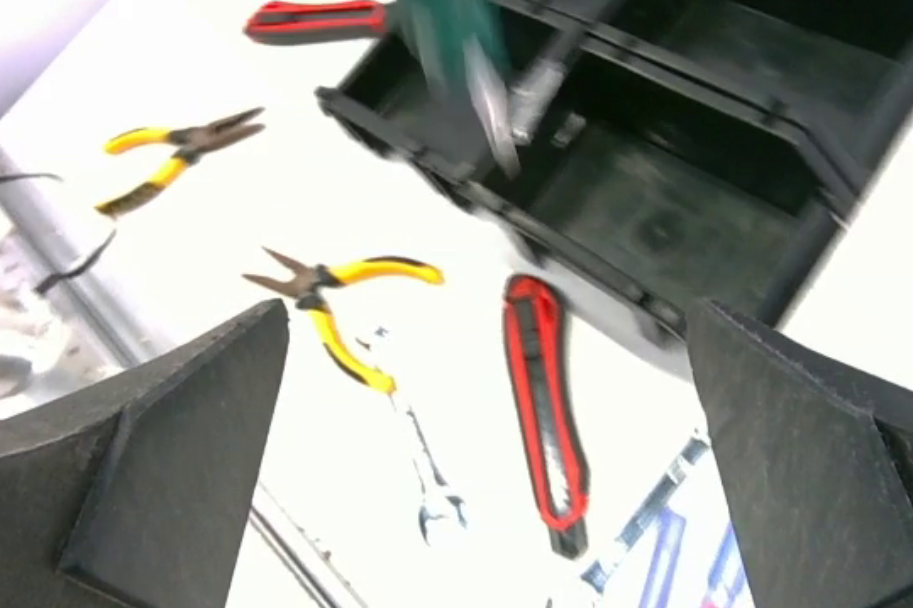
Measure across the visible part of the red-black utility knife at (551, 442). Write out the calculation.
Real size ≈ 15.5 cm
Opposite edges: (528, 275), (568, 558)
Size in the image = √((568 − 528)² + (558 − 275)²) = 286 px
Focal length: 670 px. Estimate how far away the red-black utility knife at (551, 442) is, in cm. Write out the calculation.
Depth = focal length × real size / size in the image = 670 × 15.5 / 286 = 36.3 cm
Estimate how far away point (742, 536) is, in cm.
11.8
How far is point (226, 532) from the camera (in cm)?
11.5
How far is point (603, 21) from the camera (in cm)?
38.6
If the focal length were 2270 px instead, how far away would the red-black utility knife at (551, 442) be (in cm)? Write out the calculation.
Depth = focal length × real size / size in the image = 2270 × 15.5 / 286 = 123.0 cm
